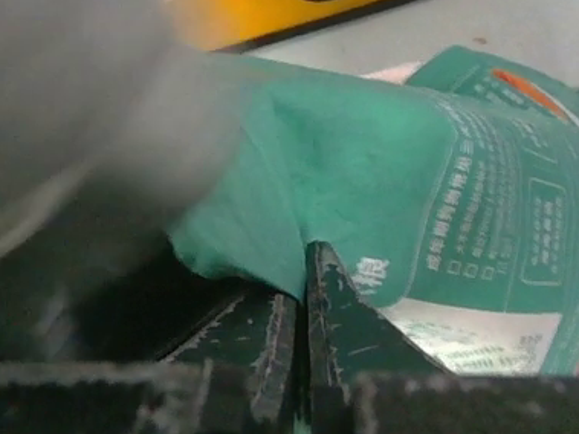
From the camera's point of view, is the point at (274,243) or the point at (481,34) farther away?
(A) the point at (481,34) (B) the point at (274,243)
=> A
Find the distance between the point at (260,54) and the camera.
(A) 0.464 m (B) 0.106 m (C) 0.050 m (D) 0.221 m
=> A
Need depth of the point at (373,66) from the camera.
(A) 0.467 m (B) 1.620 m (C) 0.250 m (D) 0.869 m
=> A
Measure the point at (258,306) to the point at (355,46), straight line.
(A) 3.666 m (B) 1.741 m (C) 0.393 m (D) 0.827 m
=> C
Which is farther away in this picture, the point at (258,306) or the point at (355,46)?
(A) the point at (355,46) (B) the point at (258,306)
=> A
